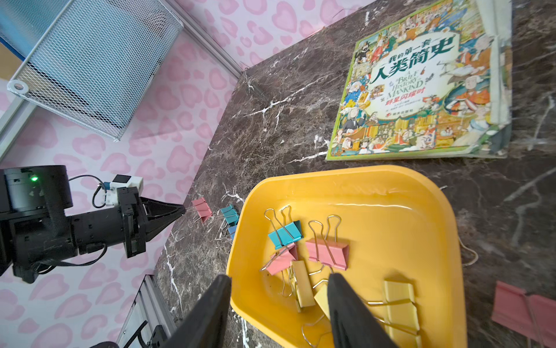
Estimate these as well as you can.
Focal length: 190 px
The gap from the gripper tips to the pink binder clip at pixel (279, 264) is around nineteen centimetres.
The picture book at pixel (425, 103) lies to the gripper's right.
On the wrist cam picture, the picture book is away from where the fingers aim, vertically, by six centimetres up.
For the fingertips to be even with the picture book, the arm must advance eighteen centimetres.
